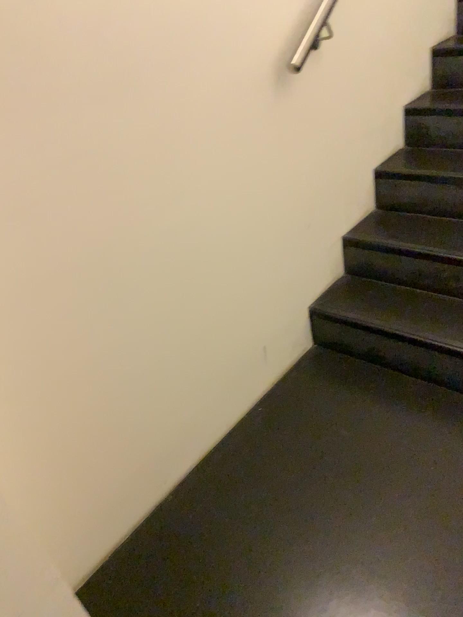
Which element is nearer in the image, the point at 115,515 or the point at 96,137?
the point at 96,137

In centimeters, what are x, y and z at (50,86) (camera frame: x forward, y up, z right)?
(100, 42, -35)

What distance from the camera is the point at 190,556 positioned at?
4.50 feet

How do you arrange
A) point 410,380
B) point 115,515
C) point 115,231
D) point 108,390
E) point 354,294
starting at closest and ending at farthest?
1. point 115,231
2. point 108,390
3. point 115,515
4. point 410,380
5. point 354,294

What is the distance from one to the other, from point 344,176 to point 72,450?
1346 mm

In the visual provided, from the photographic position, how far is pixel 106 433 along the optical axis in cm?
132

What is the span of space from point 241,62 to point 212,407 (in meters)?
1.01

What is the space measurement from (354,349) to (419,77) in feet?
4.03

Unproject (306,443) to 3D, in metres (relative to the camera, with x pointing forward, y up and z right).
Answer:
(1.62, -0.45, 0.24)

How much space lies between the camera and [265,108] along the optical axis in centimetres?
149

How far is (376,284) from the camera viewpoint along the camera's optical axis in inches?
77.8

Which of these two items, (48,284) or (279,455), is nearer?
(48,284)

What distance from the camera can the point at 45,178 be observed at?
1.03m

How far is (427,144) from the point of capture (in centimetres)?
211

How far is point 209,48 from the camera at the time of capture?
4.18ft

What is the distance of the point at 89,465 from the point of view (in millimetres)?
1299

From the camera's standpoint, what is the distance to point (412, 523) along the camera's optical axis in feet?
4.37

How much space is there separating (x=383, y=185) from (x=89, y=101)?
1.38 m

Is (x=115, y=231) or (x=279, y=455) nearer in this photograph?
(x=115, y=231)

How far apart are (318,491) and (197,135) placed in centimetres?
104

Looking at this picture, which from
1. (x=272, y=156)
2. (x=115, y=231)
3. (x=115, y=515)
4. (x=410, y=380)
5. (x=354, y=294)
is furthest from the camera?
(x=354, y=294)

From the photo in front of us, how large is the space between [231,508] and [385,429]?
0.54m

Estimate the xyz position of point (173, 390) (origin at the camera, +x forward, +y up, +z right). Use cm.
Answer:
(148, -26, -16)
